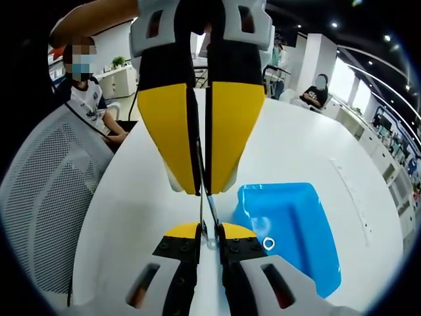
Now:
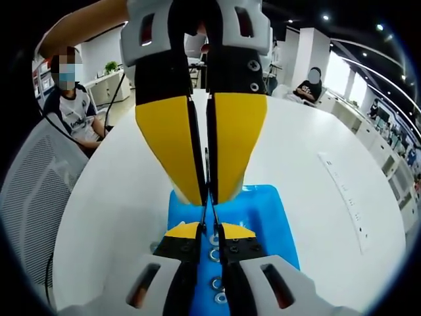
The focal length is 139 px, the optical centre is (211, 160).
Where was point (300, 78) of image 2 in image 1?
[306, 83]
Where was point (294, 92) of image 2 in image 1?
[300, 97]
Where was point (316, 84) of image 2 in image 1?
[322, 90]
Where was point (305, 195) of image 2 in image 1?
[324, 193]
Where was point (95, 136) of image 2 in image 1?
[106, 130]
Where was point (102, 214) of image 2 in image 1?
[142, 214]
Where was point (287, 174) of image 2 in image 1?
[310, 176]
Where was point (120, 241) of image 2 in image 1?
hidden
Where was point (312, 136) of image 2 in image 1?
[324, 143]
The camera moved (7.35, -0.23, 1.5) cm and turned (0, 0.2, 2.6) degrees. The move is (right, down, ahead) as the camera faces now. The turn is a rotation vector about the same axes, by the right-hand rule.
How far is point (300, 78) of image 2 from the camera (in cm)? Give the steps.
Same point in image 1: (306, 83)
Lens distortion: too large to triangulate
Depth ≈ 276.7 cm
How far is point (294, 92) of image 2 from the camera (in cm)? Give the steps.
Same point in image 1: (300, 97)
Lens distortion: too large to triangulate
Depth ≈ 165.9 cm
